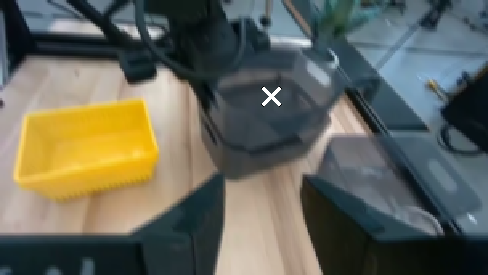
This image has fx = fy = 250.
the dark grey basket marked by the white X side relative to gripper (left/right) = right
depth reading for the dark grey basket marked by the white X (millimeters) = 467
